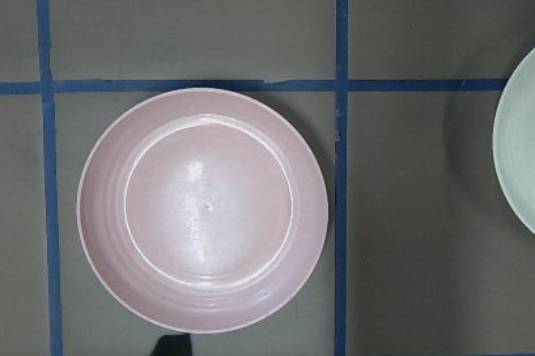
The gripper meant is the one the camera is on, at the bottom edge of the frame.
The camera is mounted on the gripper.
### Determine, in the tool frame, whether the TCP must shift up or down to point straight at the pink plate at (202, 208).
Down.

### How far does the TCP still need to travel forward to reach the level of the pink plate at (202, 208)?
34.5 centimeters.

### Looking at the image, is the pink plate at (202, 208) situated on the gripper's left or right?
Left.

